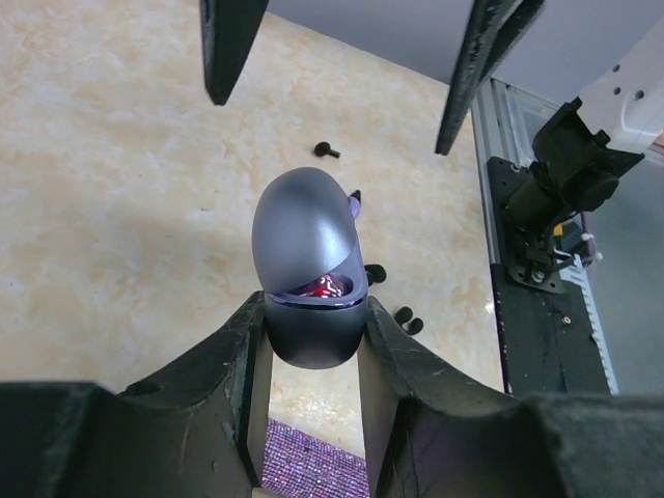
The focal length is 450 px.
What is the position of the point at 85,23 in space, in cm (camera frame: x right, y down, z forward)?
(-27.6, -25.3, 48.6)

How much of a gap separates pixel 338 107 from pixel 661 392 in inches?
18.55

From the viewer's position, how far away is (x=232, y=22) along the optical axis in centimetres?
15.8

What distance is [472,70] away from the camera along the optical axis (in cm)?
13.5

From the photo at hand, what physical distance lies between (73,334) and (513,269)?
421 mm

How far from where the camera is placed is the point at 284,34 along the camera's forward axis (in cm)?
60.9

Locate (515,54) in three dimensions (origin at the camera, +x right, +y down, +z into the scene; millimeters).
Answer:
(287, -306, 713)

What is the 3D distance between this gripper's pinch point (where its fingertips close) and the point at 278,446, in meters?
0.164

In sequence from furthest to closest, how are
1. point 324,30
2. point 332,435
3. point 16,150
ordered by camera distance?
point 324,30, point 16,150, point 332,435

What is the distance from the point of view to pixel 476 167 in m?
0.591

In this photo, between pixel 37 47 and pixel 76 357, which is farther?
pixel 37 47

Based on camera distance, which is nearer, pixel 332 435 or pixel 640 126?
pixel 332 435

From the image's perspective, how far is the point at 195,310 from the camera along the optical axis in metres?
0.347

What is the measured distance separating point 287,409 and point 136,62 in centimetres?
39.9

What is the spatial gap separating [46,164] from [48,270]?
106 millimetres

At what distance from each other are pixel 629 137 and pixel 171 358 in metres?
0.428

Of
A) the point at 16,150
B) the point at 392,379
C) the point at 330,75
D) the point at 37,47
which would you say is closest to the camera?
the point at 392,379

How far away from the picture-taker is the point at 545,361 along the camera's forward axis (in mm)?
440

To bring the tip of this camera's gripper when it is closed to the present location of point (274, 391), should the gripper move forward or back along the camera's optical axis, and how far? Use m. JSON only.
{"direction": "forward", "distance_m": 0.185}

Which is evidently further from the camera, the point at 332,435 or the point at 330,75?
the point at 330,75

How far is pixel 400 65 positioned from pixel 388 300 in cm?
41.0

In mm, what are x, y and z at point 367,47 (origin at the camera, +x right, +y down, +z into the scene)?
(57, -325, 721)

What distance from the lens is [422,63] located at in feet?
2.419

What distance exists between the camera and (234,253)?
38.9 centimetres

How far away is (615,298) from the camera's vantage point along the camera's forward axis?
1.752 ft

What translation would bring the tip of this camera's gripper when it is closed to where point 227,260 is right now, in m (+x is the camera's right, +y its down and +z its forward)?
(-0.084, -0.009, 0.233)

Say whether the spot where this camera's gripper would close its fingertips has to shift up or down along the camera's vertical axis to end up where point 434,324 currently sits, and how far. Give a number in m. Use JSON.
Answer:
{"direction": "down", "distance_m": 0.051}
